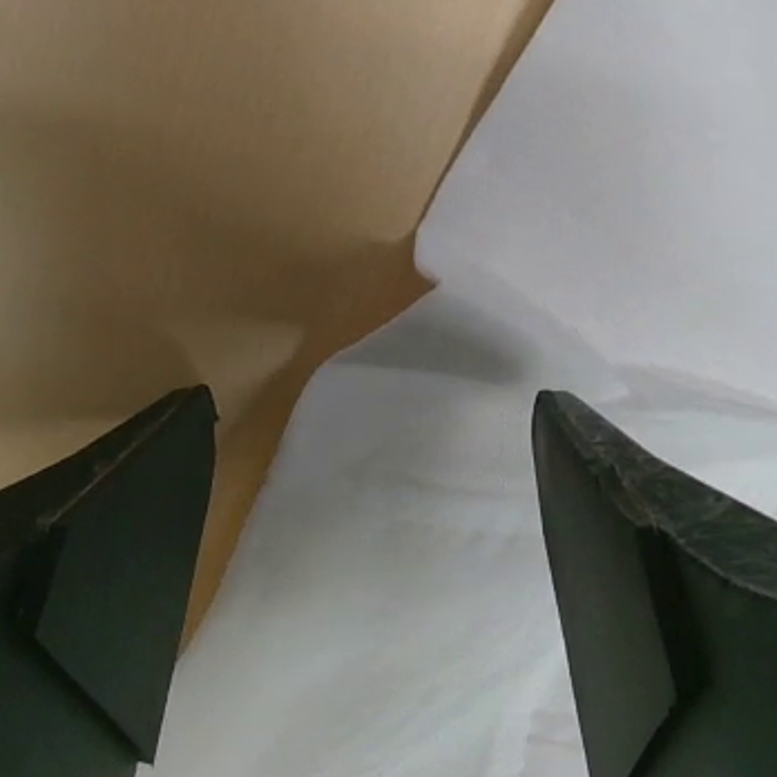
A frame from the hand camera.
Current distance from fingertips to the white cloth near [619, 251]?
Answer: Distance from the claw tips to the white cloth near [619, 251] is estimated at 0.052m.
